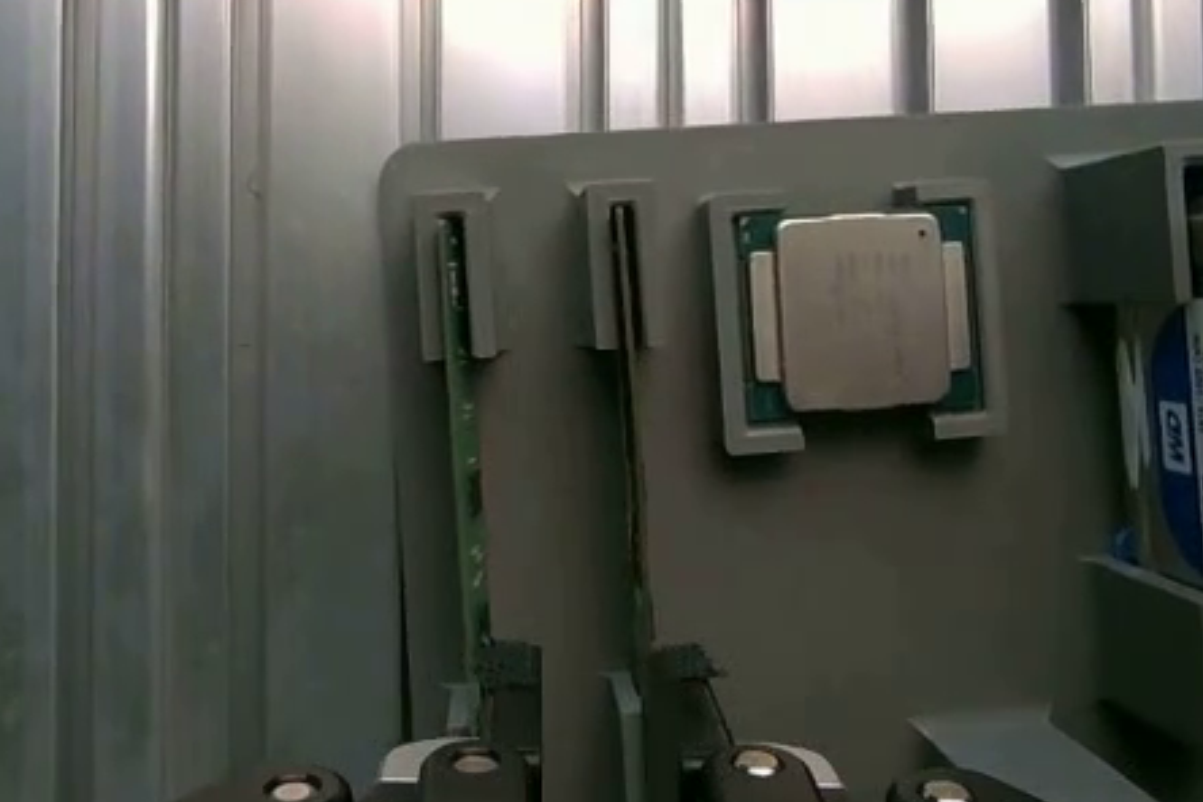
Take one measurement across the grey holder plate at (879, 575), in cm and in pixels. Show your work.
Actual span ≈ 15.1 cm
Opposite edges: (805, 125), (842, 774)
Span in pixels = √((842 − 805)² + (774 − 125)²) = 650 px
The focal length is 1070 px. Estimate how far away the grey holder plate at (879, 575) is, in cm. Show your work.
Depth = focal length × actual span / span in pixels = 1070 × 15.1 / 650 = 24.9 cm
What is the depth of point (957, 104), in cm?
26.1
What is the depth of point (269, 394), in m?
0.249
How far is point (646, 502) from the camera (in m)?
0.244
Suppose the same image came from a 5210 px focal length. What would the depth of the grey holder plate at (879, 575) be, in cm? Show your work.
Depth = focal length × actual span / span in pixels = 5210 × 15.1 / 650 = 121.0 cm
